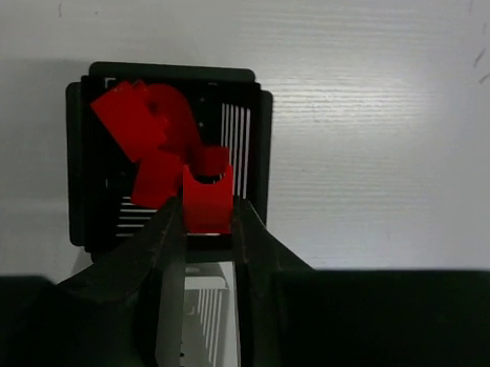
Along the gripper's pointing direction, the black bin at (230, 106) lies ahead of the fingertips by 3.6 inches.
To line the gripper up with the black bin, it needs to move 0.3 inches to the right.
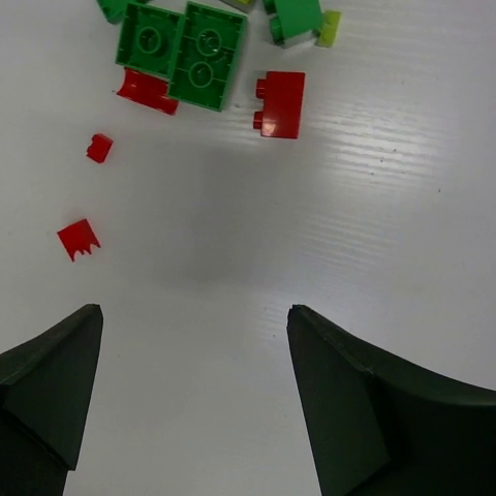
Along the gripper's pointing direction, the red lego at (280, 92) lies ahead of the fingertips by 4.4 inches.
To line the gripper up with the red lego at (280, 92), it needs to move 1.7 inches to the right.
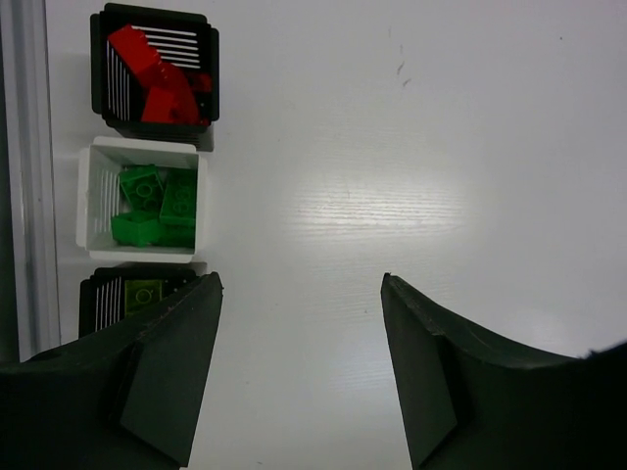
Along the gripper's pointing direction, the black bin at (183, 38) lies ahead of the fingertips by 8.9 inches.
To line the gripper up with the white bin at (108, 156), it needs to move 6.1 inches to the left.
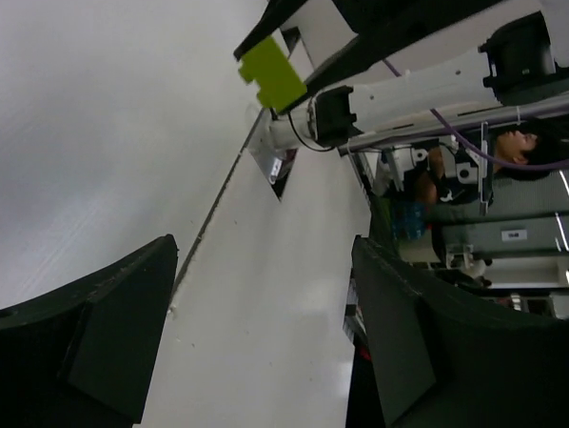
Along the gripper's pointing direction, the yellow-green lego lies ahead of the fingertips by 3.3 inches.
